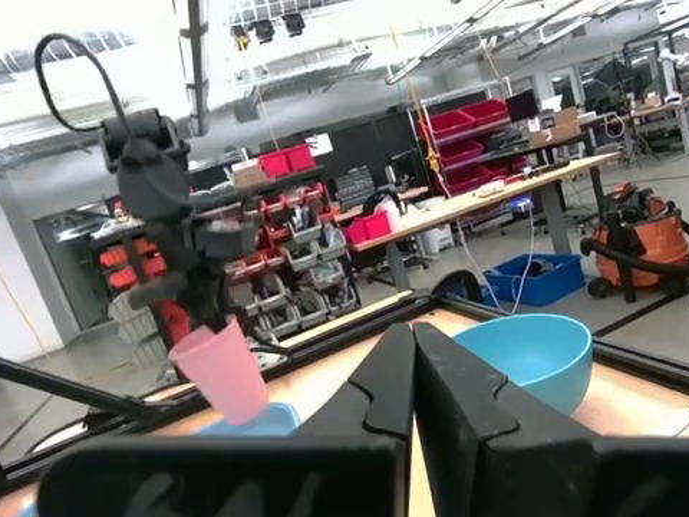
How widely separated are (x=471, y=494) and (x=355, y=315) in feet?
2.76

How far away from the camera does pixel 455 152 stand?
15.642ft

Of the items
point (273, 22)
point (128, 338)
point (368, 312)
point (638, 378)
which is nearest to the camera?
point (638, 378)

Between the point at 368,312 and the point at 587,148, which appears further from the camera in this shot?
the point at 587,148

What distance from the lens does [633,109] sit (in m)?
5.08

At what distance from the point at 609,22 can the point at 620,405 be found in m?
6.21

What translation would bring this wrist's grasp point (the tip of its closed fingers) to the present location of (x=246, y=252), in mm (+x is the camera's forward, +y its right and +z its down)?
(436, -129, -27)

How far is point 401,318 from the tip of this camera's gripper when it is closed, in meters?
0.71

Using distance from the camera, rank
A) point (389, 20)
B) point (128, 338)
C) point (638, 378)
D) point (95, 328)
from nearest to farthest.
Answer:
point (638, 378) < point (128, 338) < point (389, 20) < point (95, 328)

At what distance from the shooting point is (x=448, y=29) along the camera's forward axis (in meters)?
4.96

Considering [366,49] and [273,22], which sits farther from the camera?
[366,49]

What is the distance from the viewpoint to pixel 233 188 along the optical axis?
90.59 inches

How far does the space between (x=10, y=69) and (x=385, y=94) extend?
3439 millimetres

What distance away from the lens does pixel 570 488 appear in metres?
0.04

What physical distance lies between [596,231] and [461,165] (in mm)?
2119

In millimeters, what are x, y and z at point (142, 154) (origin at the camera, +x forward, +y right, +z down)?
(476, -204, -105)

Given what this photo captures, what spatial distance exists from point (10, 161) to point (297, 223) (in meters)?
4.11

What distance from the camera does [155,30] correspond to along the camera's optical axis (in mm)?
3688

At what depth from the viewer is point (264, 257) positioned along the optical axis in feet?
7.86

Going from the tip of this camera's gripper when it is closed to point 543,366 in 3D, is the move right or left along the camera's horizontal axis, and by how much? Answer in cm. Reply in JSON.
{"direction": "right", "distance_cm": 18.7}

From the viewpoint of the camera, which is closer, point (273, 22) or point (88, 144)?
point (273, 22)

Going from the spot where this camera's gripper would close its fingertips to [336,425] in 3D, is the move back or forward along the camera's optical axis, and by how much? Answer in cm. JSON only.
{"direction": "back", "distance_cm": 4.9}

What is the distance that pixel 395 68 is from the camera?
516.3 cm

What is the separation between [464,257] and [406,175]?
1173 millimetres

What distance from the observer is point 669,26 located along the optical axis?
16.443 ft

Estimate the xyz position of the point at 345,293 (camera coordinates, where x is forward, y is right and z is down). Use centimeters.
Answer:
(247.7, 0.7, 18.8)

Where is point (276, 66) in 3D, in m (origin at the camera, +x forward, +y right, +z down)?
(4.746, -0.690, -1.951)
